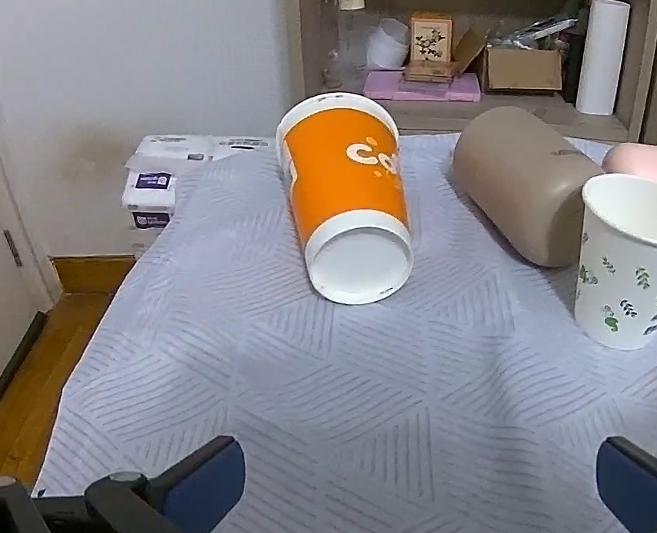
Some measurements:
farther from camera (the point at (x=114, y=342) vs the point at (x=518, y=382)) = The point at (x=114, y=342).
the point at (x=330, y=57) depth from viewpoint = 861 mm.
d(the point at (x=154, y=314), the point at (x=114, y=342)) = 32 mm.
the point at (x=360, y=210) depth from viewpoint = 311 mm.
greater camera distance (the point at (x=457, y=149), the point at (x=89, y=399)) = The point at (x=457, y=149).
